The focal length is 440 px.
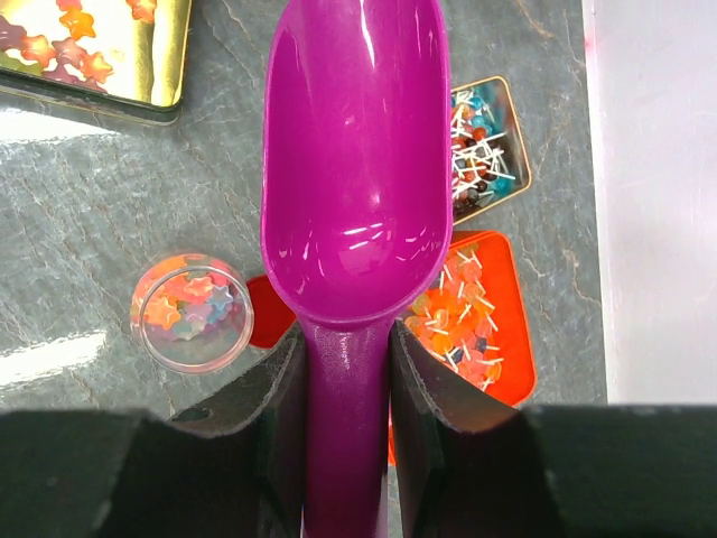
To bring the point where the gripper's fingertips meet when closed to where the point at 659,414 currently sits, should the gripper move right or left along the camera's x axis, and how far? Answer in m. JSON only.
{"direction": "right", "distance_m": 0.026}

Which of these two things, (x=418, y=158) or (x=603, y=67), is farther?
(x=603, y=67)

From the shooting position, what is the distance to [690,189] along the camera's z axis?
479 millimetres

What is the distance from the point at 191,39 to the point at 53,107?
4.53 inches

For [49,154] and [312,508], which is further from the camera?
[49,154]

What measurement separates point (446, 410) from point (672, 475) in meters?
0.047

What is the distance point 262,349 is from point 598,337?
0.455 m

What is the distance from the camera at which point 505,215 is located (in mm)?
501

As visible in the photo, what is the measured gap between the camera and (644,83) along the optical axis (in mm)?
497

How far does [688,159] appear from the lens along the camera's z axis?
474mm

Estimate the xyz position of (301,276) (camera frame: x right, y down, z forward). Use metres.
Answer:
(-0.016, 0.002, 0.128)

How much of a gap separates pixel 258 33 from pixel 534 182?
343mm

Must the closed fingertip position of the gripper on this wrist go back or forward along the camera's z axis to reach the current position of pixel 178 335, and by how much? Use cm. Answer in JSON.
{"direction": "forward", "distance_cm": 18.8}

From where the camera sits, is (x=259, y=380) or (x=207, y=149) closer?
(x=259, y=380)

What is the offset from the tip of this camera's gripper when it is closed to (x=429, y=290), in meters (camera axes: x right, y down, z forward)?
(0.078, 0.001, 0.305)

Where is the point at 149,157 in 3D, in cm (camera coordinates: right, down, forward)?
(-16.3, -8.9, 34.2)

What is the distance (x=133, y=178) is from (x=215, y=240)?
78 mm

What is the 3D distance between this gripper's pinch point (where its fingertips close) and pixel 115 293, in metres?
0.266

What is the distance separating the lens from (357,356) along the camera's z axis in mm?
123

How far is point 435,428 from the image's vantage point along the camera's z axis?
6.3cm

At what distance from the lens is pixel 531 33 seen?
49.6 cm

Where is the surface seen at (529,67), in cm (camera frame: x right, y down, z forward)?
(19.9, -23.2, 49.9)

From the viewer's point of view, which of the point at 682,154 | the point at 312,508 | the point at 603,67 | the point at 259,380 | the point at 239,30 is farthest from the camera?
the point at 603,67

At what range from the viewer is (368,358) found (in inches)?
4.87

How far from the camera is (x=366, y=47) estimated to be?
12.8 cm

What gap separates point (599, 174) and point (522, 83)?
0.165 m

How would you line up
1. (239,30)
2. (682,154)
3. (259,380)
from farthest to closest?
1. (682,154)
2. (239,30)
3. (259,380)
